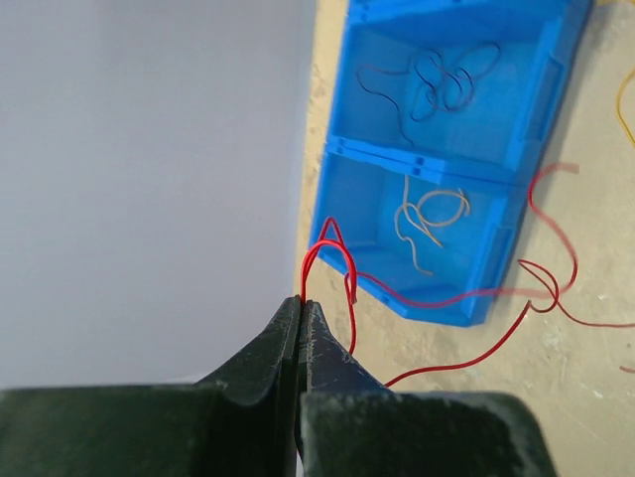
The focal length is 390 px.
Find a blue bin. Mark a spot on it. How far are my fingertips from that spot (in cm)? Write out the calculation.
Where the fingertips would meet: pixel (302, 305), depth: about 14.8 cm
Blue bin: pixel (506, 50), depth: about 41.0 cm
Forward = object depth - fingertip depth = 41.0 - 14.8 = 26.2 cm
Right of the fingertips: about 20.4 cm
Down from the fingertips: about -22.9 cm
Total distance = sqrt(forward^2 + right^2 + down^2) = sqrt(26.2^2 + 20.4^2 + (-22.9)^2) = 40.3 cm
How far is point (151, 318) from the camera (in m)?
0.73
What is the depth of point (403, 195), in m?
0.54
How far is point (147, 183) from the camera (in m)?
0.68
